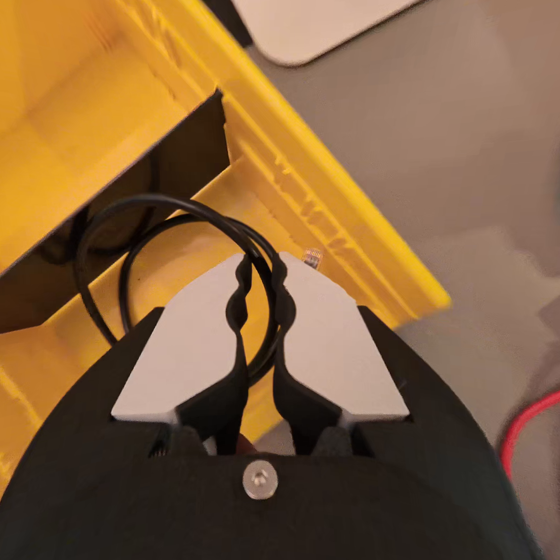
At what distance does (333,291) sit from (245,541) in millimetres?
72

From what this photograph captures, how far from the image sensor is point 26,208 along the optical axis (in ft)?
0.671

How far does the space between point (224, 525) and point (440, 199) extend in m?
0.235

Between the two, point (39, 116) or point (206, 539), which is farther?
point (39, 116)

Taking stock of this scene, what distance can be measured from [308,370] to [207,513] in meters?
0.037

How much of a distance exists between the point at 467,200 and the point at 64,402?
25.6 centimetres

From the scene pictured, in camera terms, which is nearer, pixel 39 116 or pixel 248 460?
pixel 248 460

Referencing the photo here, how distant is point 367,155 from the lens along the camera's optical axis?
21.6 cm

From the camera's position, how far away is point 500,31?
218 millimetres

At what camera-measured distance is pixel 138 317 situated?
208 millimetres

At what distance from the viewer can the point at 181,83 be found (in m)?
0.174

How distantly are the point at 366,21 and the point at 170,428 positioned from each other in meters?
0.279

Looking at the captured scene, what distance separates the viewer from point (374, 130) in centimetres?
21.6

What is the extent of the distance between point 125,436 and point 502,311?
0.250 metres

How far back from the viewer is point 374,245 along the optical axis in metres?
0.121

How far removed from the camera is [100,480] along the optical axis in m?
0.050

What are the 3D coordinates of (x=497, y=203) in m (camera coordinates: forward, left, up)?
(0.218, -0.156, 0.055)

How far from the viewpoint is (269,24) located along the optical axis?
210 millimetres

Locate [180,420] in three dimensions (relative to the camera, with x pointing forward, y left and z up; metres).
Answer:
(0.061, 0.022, -0.031)

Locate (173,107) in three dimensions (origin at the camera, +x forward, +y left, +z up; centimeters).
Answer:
(21.0, 8.0, 12.9)
